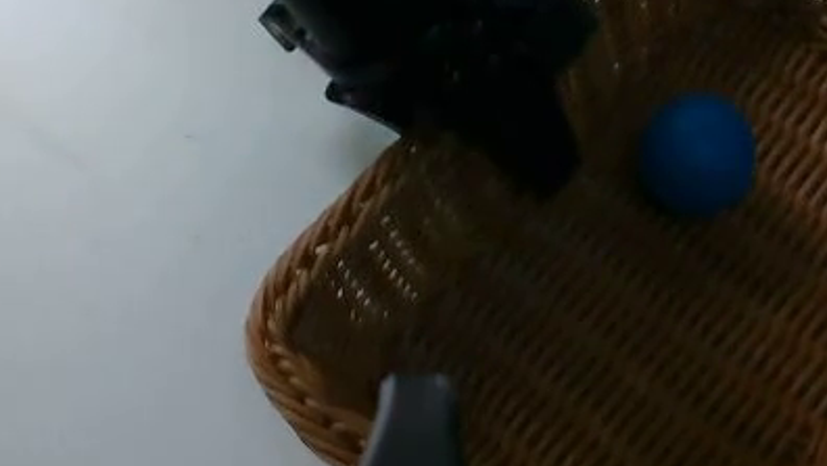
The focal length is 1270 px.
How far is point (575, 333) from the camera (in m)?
0.463
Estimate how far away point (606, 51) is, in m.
0.498
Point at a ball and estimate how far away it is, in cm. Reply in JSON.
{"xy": [696, 155], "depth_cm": 45.3}
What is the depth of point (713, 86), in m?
0.514
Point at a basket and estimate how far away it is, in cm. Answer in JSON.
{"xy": [318, 398], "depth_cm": 40.1}
